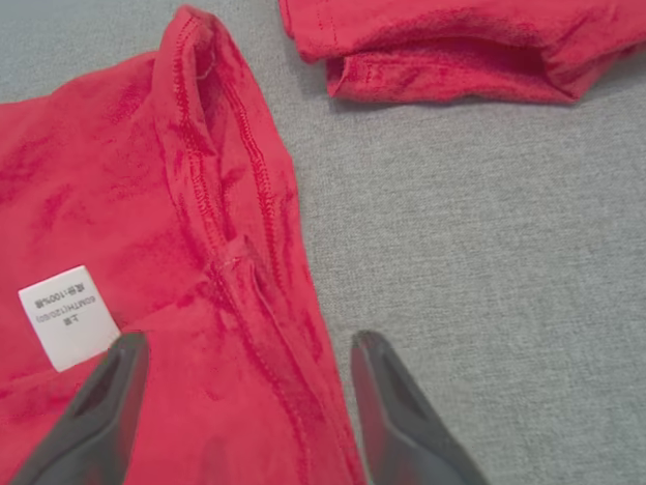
camera range to point (620, 453) - 0.16 metres
point (516, 464) distance to camera - 0.15 metres
farther from camera (point (600, 343) vs point (48, 41)) - point (48, 41)
distance from camera to point (115, 416) - 0.08 metres
point (424, 164) range from camera - 0.22 metres
point (620, 453)–point (48, 41) distance - 0.36 metres
